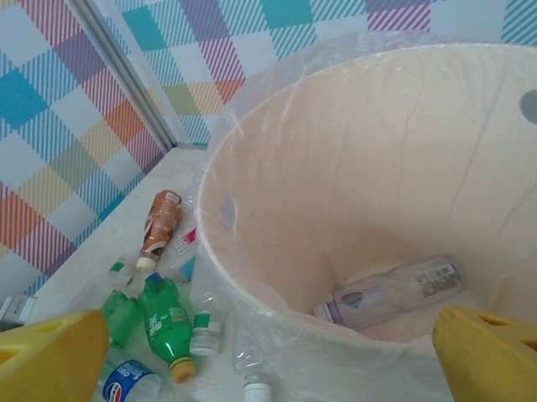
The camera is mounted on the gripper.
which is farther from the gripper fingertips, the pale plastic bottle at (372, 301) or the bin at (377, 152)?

The pale plastic bottle.

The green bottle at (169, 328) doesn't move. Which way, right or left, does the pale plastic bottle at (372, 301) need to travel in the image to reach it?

Left.

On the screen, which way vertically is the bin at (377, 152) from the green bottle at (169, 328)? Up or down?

Up.

